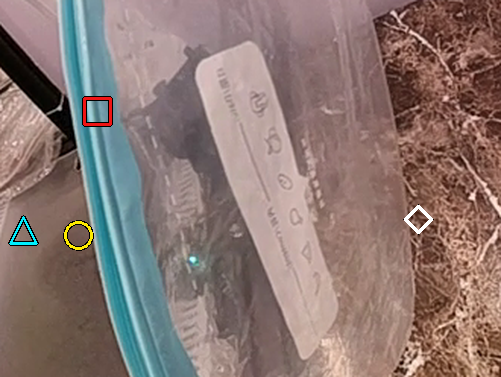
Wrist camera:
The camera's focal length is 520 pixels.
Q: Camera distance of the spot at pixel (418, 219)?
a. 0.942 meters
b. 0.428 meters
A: b
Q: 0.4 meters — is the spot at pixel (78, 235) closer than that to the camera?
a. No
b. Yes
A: a
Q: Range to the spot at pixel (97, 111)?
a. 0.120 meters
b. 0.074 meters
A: b
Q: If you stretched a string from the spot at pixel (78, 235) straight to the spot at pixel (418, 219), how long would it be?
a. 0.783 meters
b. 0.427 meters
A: b
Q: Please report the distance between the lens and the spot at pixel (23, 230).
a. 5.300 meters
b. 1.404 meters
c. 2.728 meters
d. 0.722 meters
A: d
